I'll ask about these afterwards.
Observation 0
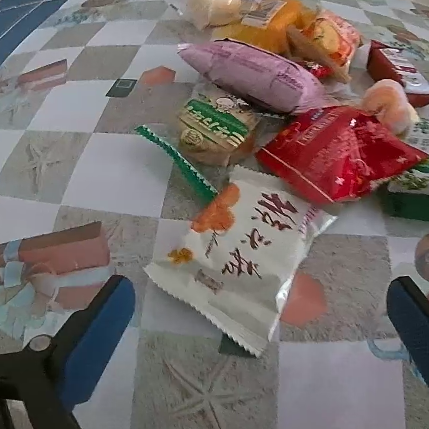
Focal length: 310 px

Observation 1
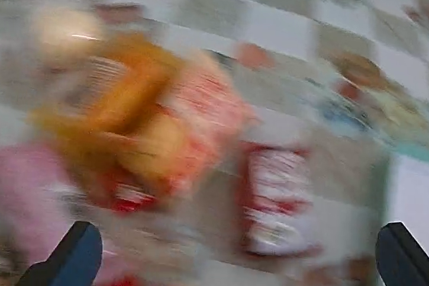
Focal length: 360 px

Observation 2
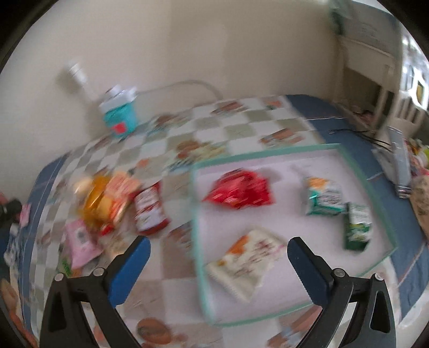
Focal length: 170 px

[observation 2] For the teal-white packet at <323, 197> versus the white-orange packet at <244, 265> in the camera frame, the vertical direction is up.
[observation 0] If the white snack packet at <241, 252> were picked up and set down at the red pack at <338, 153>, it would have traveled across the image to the right.
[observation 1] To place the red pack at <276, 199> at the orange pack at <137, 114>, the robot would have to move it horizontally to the left in the image.
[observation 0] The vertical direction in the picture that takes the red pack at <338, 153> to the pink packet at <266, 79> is up.
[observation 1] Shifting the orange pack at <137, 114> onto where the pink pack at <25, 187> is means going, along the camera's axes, 0.06m left, 0.04m down and 0.05m back.
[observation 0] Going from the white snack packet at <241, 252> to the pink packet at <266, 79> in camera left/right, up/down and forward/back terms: 0.01m right, 0.10m up and 0.05m forward.
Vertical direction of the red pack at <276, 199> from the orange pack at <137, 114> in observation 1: down
